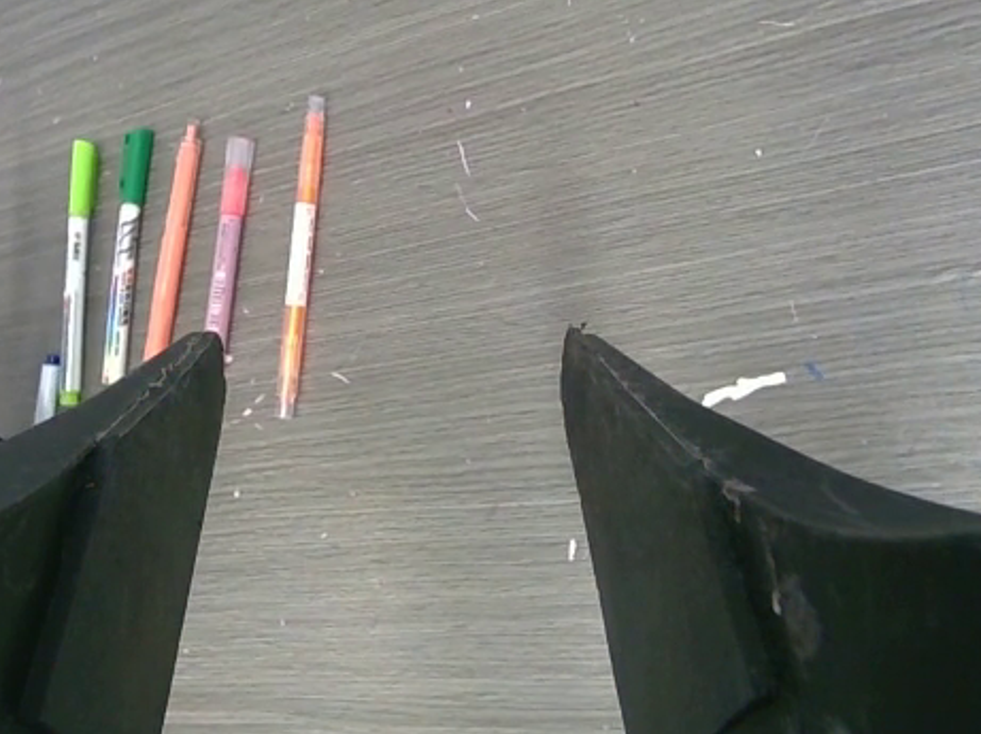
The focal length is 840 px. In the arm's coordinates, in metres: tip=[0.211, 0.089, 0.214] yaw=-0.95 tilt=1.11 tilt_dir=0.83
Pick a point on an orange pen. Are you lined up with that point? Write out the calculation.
Orange pen: pixel (311, 156)
Going straight down, the gripper lands at: (595, 382)
Gap right in the picture ≈ -0.127 m
Gap up in the picture ≈ 0.109 m
Picture right, in the arm's axes = (cos(yaw), sin(yaw)) = (cos(-0.95), sin(-0.95)) = (0.582, -0.813)
Picture up, in the arm's axes = (-sin(yaw), cos(yaw)) = (0.813, 0.582)
Move = gap right × picture right + gap up × picture up = -0.127 × (0.582, -0.813) + 0.109 × (0.813, 0.582) = (0.015, 0.167) m
Goal = tip + move = (0.211, 0.089) + (0.015, 0.167) = (0.226, 0.256) m
Distance to move = √(0.015² + 0.167²) = 0.168 m
Lined up (within 0.02 m)? 0.168 ≥ 0.02, so no
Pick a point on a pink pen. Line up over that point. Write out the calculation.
Pink pen: pixel (241, 149)
Going straight down, the gripper lands at: (595, 382)
Gap right in the picture ≈ -0.166 m
Gap up in the picture ≈ 0.117 m
Picture right, in the arm's axes = (cos(yaw), sin(yaw)) = (cos(-0.95), sin(-0.95)) = (0.582, -0.813)
Picture up, in the arm's axes = (-sin(yaw), cos(yaw)) = (0.813, 0.582)
Move = gap right × picture right + gap up × picture up = -0.166 × (0.582, -0.813) + 0.117 × (0.813, 0.582) = (-0.001, 0.203) m
Goal = tip + move = (0.211, 0.089) + (-0.001, 0.203) = (0.210, 0.292) m
Distance to move = √((-0.001)² + 0.203²) = 0.203 m
Lined up to begin with (within 0.02 m)? 0.203 ≥ 0.02, so no
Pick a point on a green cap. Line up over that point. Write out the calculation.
Green cap: pixel (141, 139)
Going straight down, the gripper lands at: (595, 382)
Gap right in the picture ≈ -0.228 m
Gap up in the picture ≈ 0.131 m
Picture right, in the arm's axes = (cos(yaw), sin(yaw)) = (cos(-0.95), sin(-0.95)) = (0.582, -0.813)
Picture up, in the arm's axes = (-sin(yaw), cos(yaw)) = (0.813, 0.582)
Move = gap right × picture right + gap up × picture up = -0.228 × (0.582, -0.813) + 0.131 × (0.813, 0.582) = (-0.026, 0.262) m
Goal = tip + move = (0.211, 0.089) + (-0.026, 0.262) = (0.185, 0.351) m
Distance to move = √((-0.026)² + 0.262²) = 0.263 m
Lined up to begin with (within 0.02 m)? 0.263 ≥ 0.02, so no
